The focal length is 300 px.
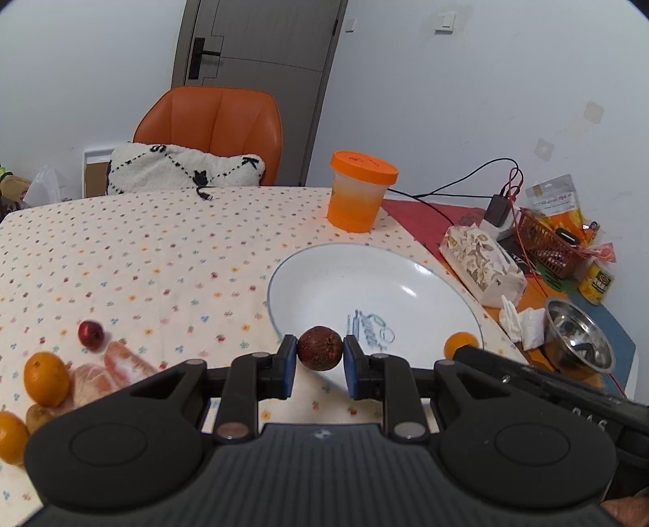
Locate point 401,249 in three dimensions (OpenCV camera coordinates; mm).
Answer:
(118, -32, 441)

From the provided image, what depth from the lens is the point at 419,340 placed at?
28.4 cm

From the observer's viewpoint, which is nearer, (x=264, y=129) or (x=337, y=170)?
(x=337, y=170)

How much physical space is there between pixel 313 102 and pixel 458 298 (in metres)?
1.663

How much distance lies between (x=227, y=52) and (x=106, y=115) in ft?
2.326

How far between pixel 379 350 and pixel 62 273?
34.9 centimetres

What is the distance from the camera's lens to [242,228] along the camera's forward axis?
1.304 feet

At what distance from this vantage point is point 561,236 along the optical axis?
537mm

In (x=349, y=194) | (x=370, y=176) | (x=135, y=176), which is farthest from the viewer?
(x=135, y=176)

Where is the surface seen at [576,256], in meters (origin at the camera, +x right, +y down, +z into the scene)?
(0.572, -0.033, 0.501)

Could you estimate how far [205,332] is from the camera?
244mm

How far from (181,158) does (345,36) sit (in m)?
1.280

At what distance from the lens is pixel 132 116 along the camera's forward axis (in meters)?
1.182

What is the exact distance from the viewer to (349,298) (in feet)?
1.029

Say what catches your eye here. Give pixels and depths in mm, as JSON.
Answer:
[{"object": "small red fruit", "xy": [90, 334], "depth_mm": 185}, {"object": "dark red wrinkled passion fruit", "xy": [320, 352], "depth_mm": 141}, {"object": "orange chair", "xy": [214, 129], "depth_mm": 820}, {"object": "red basket", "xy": [547, 243], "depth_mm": 560}, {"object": "tissue pack", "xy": [482, 264], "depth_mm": 366}, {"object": "orange-lidded tub", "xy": [359, 190], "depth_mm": 418}]

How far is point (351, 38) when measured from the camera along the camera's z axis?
4.190ft

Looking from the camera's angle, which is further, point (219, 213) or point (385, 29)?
point (385, 29)

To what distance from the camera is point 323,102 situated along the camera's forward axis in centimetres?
159.7
